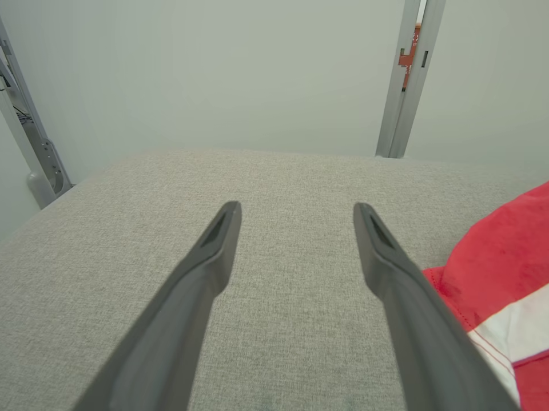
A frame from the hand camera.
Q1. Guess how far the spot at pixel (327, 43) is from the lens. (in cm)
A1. The z-distance from the camera to the spot at pixel (327, 43) is 61.0 cm.

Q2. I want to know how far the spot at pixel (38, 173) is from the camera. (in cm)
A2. Along the camera's viewing axis, the spot at pixel (38, 173) is 66.6 cm out.

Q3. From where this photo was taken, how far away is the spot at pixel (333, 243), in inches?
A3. Relative to the camera, the spot at pixel (333, 243) sits at a depth of 10.5 in.

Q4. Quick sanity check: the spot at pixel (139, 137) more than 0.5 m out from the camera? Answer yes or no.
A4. Yes

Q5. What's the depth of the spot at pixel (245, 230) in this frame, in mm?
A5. Along the camera's viewing axis, the spot at pixel (245, 230) is 285 mm out.

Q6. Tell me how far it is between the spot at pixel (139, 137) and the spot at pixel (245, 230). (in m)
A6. The 3D distance between the spot at pixel (139, 137) and the spot at pixel (245, 230) comes to 0.684 m.

